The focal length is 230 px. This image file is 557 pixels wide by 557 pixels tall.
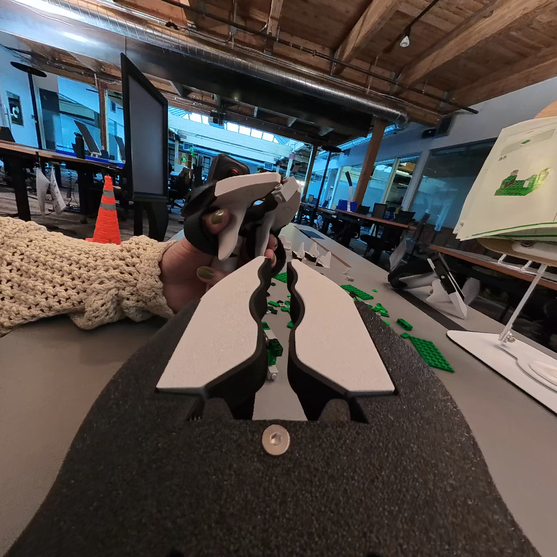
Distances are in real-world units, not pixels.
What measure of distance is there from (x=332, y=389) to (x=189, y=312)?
0.057m

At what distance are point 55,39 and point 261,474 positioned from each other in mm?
6597

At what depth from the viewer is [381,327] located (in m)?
0.083

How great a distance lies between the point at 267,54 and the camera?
4.027 m

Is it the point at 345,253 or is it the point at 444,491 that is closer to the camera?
the point at 444,491

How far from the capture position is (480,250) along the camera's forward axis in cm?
403.8

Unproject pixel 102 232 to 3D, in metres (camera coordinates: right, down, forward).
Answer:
(-1.653, -0.432, 2.195)

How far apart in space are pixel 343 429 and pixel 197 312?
62 mm

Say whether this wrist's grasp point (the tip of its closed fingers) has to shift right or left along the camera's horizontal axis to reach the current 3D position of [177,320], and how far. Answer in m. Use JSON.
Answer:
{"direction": "left", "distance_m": 0.036}

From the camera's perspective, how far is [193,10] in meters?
3.196

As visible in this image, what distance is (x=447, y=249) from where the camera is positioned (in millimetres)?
1912

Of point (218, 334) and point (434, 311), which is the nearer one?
point (218, 334)

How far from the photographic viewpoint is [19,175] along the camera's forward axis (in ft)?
7.810

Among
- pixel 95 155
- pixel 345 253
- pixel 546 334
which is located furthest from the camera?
pixel 95 155

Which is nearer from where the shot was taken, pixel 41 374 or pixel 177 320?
pixel 177 320

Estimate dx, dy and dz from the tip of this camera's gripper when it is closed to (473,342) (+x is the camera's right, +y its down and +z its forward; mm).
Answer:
(312, 112, 230)

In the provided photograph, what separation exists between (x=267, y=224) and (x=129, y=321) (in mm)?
189

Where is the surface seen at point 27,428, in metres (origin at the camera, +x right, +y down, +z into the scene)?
(-0.152, 0.090, 0.141)

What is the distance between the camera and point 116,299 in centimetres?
23.0

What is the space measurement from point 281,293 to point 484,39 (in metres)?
4.463

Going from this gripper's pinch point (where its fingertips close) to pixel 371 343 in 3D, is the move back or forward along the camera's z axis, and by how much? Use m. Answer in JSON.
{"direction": "back", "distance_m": 0.067}

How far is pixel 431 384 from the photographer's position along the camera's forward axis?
0.212 feet

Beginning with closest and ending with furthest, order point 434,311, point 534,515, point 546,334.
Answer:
point 534,515
point 434,311
point 546,334

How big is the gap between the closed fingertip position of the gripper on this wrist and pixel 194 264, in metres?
0.108

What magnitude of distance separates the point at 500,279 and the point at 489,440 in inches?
75.21

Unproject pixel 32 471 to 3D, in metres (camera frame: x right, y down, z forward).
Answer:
(-0.130, 0.102, 0.124)

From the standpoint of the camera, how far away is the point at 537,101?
326.5cm
